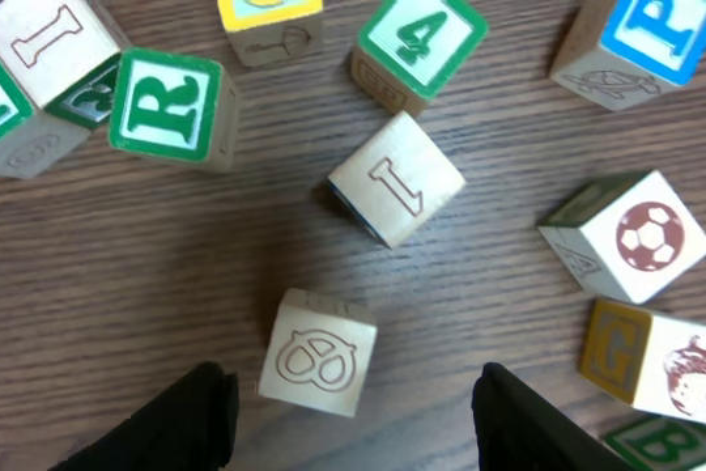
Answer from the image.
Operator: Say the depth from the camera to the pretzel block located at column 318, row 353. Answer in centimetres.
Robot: ~12.5 cm
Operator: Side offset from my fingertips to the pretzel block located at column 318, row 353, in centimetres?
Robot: left: 0.6 cm
